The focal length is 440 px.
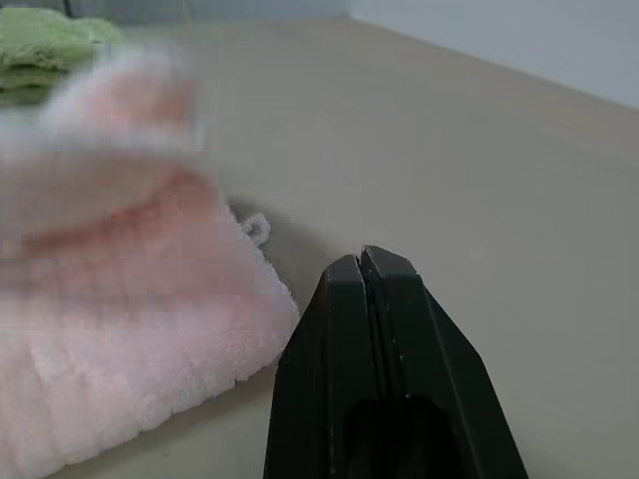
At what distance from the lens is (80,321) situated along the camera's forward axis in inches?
5.55

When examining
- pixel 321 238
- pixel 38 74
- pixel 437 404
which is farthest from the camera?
pixel 38 74

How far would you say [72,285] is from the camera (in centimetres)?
14.7

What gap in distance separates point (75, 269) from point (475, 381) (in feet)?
0.449

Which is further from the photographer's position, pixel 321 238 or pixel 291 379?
pixel 321 238

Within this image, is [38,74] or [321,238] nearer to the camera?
[321,238]

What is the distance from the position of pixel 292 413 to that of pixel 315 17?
0.920 meters

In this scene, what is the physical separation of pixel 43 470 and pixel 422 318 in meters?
0.132

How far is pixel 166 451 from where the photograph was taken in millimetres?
146

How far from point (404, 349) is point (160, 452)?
118mm

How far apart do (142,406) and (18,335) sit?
4.5 centimetres

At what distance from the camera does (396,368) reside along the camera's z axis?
0.204 ft

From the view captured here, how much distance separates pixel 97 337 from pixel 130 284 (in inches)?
0.77

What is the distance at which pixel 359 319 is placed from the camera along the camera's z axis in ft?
0.225

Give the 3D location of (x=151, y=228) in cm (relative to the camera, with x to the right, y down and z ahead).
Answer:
(-6.1, -0.4, 16.2)

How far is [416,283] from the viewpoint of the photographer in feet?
0.242

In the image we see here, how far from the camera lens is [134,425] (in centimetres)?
14.0

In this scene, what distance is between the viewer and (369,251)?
0.092 meters

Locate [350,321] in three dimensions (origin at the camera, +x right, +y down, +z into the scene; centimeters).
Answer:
(0.5, 1.3, 6.8)

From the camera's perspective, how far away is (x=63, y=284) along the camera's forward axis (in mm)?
146

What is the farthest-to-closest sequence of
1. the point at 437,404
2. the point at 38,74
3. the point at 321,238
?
the point at 38,74
the point at 321,238
the point at 437,404

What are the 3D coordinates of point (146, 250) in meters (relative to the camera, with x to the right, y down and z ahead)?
(-0.062, 0.004, 0.159)

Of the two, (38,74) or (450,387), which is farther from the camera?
(38,74)
